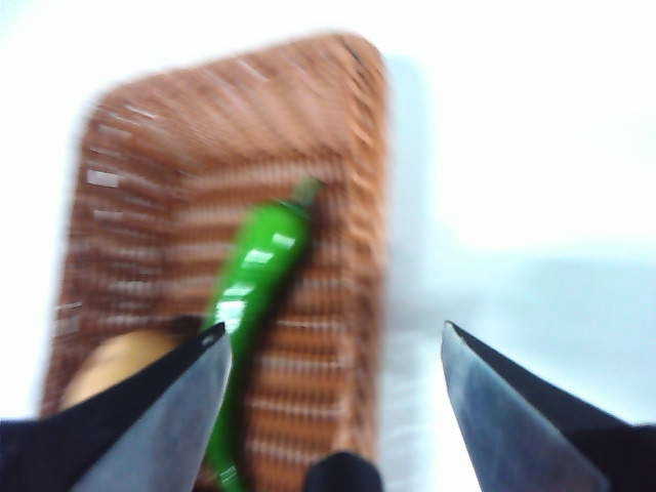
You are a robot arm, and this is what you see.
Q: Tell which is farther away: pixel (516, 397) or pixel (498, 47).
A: pixel (498, 47)
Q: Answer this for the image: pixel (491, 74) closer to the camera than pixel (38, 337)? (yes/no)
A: yes
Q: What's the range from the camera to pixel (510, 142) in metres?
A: 0.223m
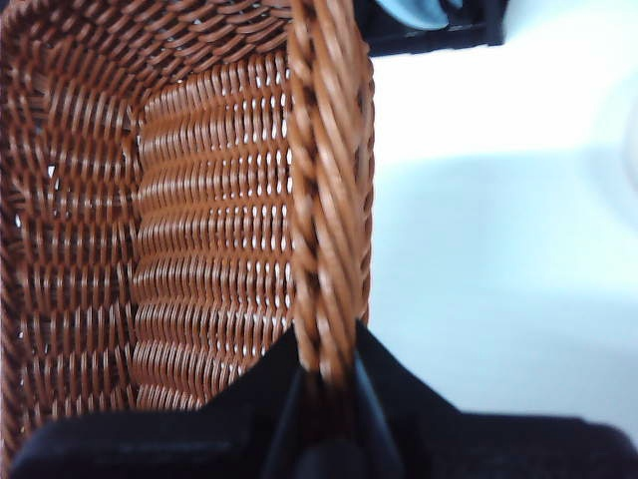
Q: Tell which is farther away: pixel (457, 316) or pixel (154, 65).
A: pixel (457, 316)
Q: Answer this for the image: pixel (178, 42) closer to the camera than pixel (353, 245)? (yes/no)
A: no
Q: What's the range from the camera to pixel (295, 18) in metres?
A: 0.121m
